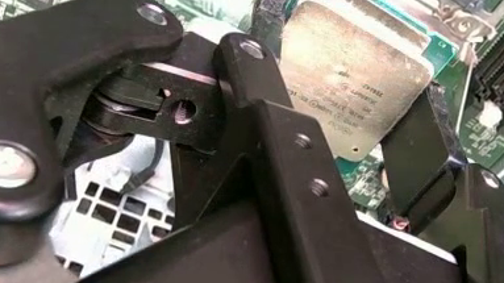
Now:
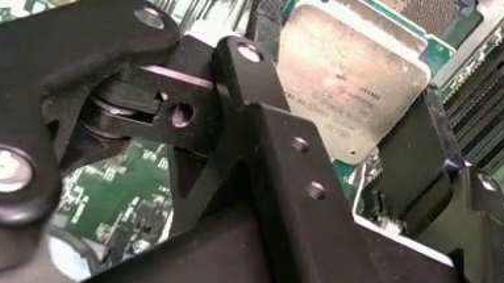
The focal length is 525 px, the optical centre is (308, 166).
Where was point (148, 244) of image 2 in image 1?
hidden
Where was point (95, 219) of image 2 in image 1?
hidden
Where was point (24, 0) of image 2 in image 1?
out of view
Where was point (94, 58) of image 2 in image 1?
on the gripper
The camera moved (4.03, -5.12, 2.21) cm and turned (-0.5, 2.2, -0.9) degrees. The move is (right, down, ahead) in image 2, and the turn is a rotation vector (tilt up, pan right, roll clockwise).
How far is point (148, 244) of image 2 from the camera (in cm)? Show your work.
In image 1: hidden, so can't triangulate
Depth ≈ 23.5 cm
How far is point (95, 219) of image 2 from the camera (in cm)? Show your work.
In image 1: hidden, so can't triangulate
Depth ≈ 22.6 cm
